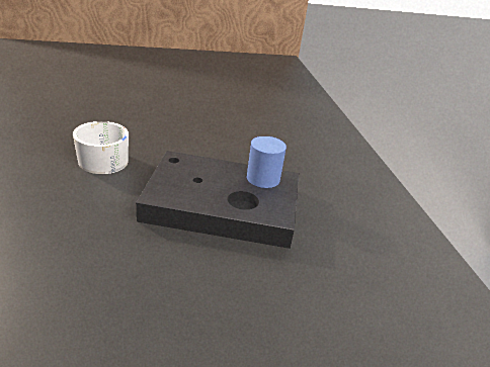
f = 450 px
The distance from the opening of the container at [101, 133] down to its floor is 1.3 in.
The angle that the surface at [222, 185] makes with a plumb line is 90°.
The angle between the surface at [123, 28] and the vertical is 0°.
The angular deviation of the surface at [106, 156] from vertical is 3°.
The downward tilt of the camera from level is 33°.
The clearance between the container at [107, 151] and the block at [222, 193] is 1.6 in.
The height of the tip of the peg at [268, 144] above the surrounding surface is 1.6 in.
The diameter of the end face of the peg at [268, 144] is 1.4 in.
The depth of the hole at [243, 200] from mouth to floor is 0.5 in.
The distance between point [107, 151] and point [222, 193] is 5.1 in.
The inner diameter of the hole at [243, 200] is 1.2 in.
